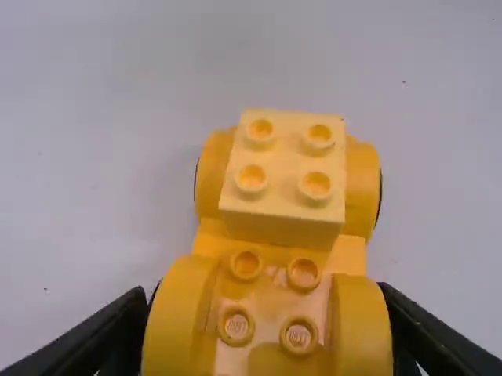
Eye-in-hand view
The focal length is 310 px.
How far should the jaws open to grab the yellow block at [283, 196]? (Unit: cm) -> 3.2 cm
The yellow block at [283, 196] is how far from the camera? (Unit: cm) -> 8.0 cm
